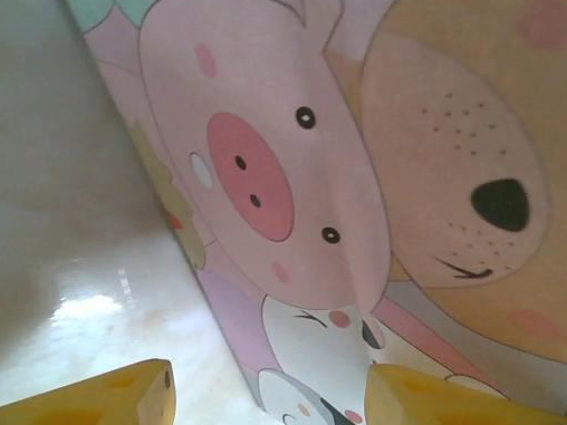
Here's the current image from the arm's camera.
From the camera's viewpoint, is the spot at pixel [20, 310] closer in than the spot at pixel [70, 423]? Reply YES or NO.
NO.
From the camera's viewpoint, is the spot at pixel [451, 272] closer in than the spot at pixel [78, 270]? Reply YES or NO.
YES.
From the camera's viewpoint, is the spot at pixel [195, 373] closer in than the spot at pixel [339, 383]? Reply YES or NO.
NO.
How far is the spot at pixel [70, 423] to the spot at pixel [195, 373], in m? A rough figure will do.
Roughly 0.07 m.
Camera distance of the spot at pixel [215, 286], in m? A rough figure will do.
0.13 m from the camera.
